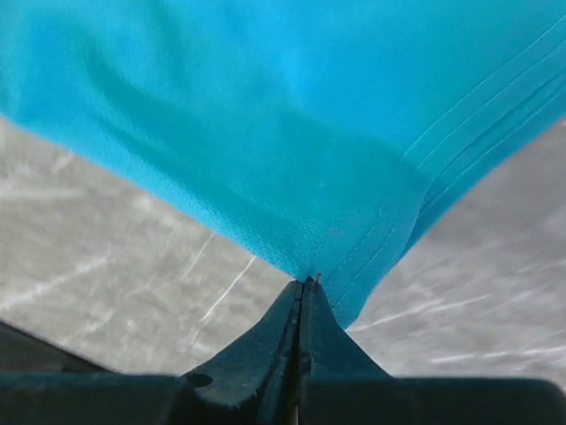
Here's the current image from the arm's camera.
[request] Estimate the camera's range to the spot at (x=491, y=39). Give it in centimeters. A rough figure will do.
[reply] About 16 centimeters from the camera.
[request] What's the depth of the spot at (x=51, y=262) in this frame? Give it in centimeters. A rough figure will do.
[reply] Maybe 25 centimeters.
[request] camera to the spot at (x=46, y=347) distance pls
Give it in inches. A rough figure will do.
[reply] 11 inches or so.
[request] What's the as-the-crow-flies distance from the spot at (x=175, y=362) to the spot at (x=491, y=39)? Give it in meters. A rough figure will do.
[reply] I'd say 0.24 meters.
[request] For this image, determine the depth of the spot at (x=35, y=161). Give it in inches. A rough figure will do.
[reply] The depth is 8 inches.
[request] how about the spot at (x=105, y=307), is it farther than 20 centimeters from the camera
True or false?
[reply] True.
